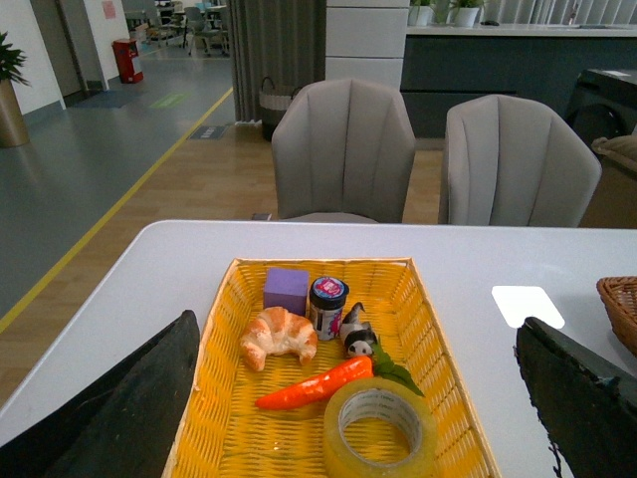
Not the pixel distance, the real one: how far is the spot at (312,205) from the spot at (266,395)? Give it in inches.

My estimate is 40.5 in.

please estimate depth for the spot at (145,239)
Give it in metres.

It's roughly 0.794 m from the lens.

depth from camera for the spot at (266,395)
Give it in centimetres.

It's roughly 44.5 cm from the lens.

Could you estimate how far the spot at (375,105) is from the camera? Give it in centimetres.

About 117.9 cm.

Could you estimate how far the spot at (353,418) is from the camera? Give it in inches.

It's roughly 17.1 in from the lens.

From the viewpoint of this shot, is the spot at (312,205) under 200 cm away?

Yes.

